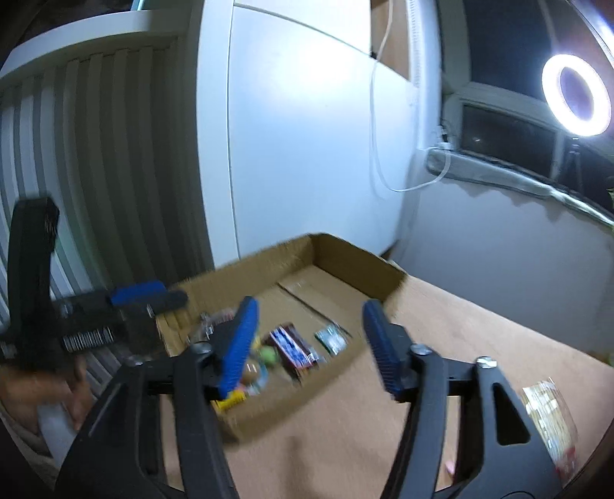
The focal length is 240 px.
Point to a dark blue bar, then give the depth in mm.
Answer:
[294,346], 217 mm

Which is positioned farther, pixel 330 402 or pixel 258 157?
pixel 258 157

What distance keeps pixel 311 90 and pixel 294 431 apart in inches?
15.59

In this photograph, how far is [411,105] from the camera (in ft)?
1.80

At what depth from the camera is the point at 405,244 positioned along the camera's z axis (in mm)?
776

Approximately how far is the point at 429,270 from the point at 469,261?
148 mm

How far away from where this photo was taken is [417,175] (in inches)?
25.96

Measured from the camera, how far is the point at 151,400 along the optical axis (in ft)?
0.17

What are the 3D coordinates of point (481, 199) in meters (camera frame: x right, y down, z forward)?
(0.509, -0.127, 0.550)

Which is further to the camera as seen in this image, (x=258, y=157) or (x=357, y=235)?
(x=357, y=235)

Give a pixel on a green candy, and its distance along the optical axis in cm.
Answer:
[271, 355], 21.2 cm

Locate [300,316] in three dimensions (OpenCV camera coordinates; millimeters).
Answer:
(-9, 90, 279)

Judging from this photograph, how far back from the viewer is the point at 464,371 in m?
0.06

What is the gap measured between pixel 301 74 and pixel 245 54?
9.2 centimetres

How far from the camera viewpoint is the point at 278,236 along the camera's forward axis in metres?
0.34

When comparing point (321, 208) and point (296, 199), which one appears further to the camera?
point (321, 208)

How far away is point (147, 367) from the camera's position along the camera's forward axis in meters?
0.06

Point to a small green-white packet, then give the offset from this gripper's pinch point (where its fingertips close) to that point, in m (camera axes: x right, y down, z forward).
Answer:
(332, 338), offset (0.026, 0.068, 0.115)

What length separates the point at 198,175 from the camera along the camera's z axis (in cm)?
21.0

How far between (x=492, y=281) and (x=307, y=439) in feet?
2.38
